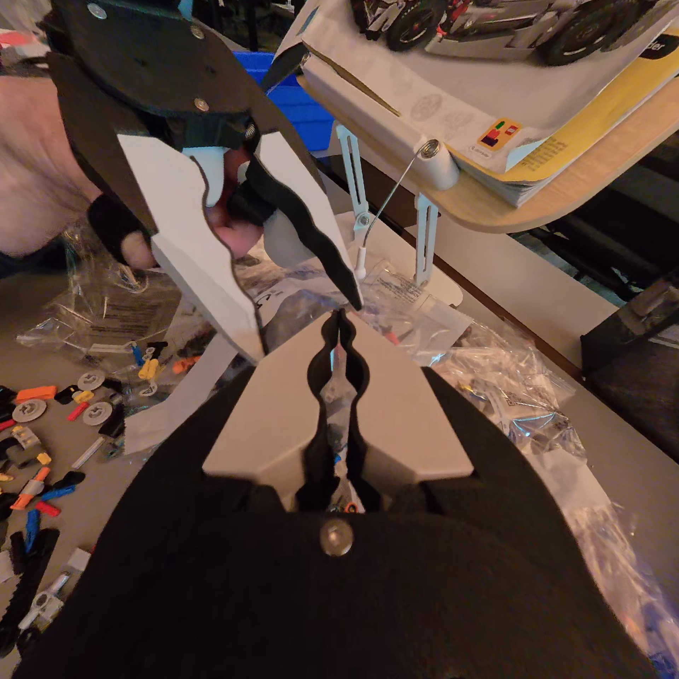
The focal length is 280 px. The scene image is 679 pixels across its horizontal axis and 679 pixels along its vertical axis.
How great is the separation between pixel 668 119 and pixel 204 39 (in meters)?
0.219

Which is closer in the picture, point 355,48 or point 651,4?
point 651,4

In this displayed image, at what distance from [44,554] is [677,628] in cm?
37.7

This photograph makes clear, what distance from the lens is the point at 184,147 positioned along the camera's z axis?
134 mm

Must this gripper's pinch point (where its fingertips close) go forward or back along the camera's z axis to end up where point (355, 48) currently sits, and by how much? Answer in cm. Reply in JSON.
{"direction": "forward", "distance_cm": 6.9}

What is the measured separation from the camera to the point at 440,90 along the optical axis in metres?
0.184

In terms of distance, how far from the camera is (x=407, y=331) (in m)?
0.304

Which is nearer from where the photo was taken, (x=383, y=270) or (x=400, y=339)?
(x=400, y=339)

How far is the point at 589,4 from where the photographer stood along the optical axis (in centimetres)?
14.5

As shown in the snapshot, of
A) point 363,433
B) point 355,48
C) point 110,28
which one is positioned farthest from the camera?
point 355,48

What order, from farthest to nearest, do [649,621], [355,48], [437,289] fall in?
[437,289]
[355,48]
[649,621]

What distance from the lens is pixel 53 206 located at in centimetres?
17.4

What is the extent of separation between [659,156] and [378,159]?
32.92 inches

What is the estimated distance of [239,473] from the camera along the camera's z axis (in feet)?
0.207

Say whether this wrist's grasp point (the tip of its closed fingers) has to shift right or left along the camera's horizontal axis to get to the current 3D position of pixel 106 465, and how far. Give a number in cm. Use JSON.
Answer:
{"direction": "left", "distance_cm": 16.9}

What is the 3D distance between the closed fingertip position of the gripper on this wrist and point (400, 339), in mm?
160

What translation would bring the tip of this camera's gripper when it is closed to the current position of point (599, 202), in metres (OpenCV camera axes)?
(0.831, -0.422, 0.759)

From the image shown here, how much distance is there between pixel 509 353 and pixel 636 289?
115.4 centimetres

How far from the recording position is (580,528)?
0.633 feet

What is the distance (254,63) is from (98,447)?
2.371 ft

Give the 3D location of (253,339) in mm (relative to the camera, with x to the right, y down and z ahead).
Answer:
(-36, 0, 119)

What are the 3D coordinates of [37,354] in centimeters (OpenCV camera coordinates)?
(-26.2, 1.3, 24.7)

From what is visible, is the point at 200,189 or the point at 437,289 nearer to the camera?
the point at 200,189

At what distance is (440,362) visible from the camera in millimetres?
269

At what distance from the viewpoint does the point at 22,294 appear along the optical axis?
0.924 ft

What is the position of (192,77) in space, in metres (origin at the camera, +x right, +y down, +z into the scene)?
(-0.065, -0.116, 0.126)

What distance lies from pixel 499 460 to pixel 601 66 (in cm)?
19.2
